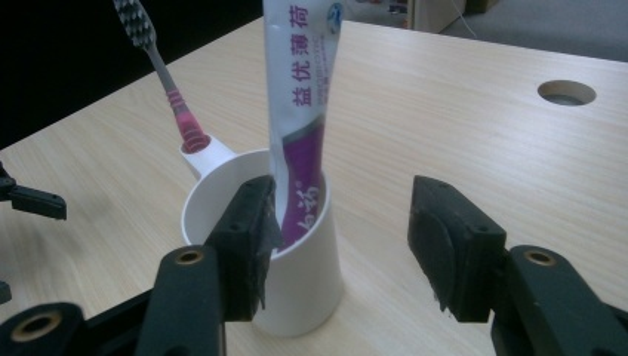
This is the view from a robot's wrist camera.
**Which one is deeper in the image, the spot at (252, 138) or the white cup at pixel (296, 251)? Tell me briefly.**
My answer is the spot at (252, 138).

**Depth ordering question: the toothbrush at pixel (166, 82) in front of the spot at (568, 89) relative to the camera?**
yes

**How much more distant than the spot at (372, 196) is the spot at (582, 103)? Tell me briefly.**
56 mm, approximately.

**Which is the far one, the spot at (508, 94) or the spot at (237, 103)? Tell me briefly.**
It's the spot at (237, 103).

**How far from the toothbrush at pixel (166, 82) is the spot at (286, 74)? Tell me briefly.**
Roughly 81 mm in a straight line.

